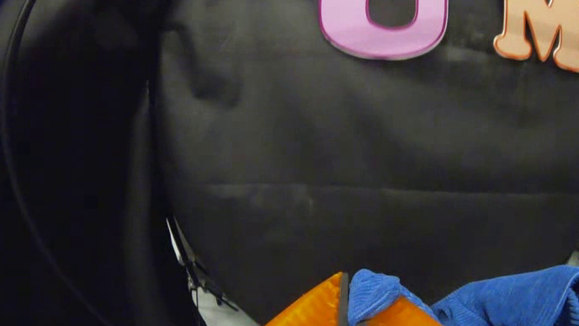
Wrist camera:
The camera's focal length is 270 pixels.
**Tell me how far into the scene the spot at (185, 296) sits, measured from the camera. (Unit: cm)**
57.6 centimetres

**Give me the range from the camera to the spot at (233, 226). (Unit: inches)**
22.6 inches

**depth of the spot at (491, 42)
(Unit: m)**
0.365 metres

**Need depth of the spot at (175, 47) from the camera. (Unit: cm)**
48.1 centimetres

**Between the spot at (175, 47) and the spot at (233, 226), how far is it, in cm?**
44.7 centimetres

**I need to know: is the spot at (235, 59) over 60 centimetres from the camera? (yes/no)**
No

